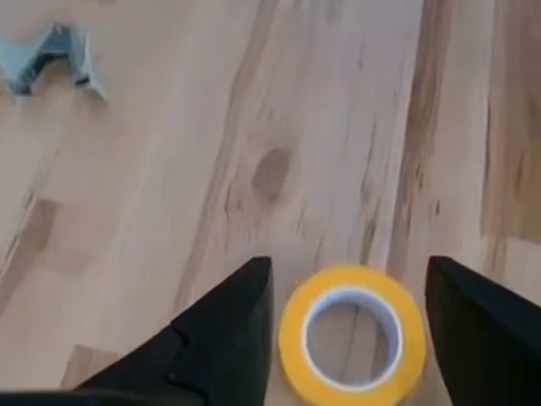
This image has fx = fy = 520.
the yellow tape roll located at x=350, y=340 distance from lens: 24.1 cm
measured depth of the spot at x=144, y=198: 27.1 cm
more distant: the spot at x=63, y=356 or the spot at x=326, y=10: The spot at x=326, y=10
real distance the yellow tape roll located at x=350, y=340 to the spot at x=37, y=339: 14.2 cm
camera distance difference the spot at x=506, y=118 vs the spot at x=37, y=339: 3.8 cm
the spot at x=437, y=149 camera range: 27.8 cm
